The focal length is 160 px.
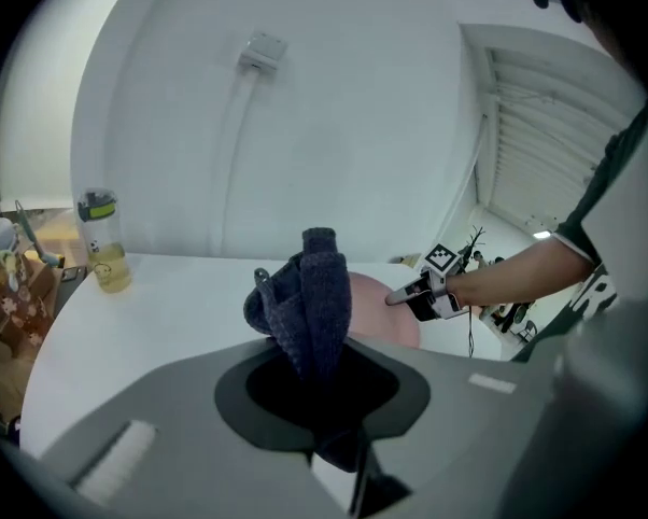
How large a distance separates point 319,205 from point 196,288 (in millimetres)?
419

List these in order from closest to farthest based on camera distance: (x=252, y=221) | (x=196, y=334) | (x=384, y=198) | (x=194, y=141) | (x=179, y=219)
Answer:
(x=196, y=334), (x=194, y=141), (x=179, y=219), (x=252, y=221), (x=384, y=198)

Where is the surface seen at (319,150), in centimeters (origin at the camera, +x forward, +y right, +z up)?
(41.1, -1.2, 31.3)

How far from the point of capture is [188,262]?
318mm

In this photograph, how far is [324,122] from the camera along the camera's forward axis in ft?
1.209

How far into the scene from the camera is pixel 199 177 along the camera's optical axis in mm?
284

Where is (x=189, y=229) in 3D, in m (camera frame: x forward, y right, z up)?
(0.331, -0.334, 0.072)

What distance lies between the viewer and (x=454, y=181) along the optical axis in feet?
3.864

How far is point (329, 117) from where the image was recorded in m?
0.367

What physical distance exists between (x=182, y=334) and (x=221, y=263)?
204 mm

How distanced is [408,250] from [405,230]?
0.954 feet

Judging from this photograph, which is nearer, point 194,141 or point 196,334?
point 196,334

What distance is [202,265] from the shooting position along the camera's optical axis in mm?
329

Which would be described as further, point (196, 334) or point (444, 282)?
point (444, 282)

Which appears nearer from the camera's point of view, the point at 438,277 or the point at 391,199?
the point at 438,277

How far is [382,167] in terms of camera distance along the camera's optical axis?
584mm

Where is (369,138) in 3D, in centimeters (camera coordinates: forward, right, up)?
(47.4, 16.2, 41.9)

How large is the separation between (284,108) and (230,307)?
18.29 inches

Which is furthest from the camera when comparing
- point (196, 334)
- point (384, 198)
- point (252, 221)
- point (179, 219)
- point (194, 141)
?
point (384, 198)

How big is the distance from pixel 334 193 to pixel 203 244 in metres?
0.431

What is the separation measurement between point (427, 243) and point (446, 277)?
1.458 m

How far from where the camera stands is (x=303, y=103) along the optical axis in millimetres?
310

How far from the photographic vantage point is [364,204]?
640mm
